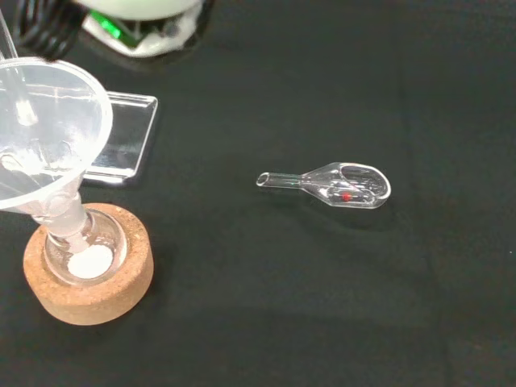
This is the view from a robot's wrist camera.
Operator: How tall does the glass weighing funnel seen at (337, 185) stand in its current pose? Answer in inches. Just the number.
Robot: 0.9
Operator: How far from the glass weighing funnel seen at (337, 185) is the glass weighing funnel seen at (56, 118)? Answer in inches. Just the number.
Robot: 8.6
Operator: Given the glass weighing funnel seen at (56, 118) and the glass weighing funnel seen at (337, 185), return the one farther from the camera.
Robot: glass weighing funnel seen at (337, 185)
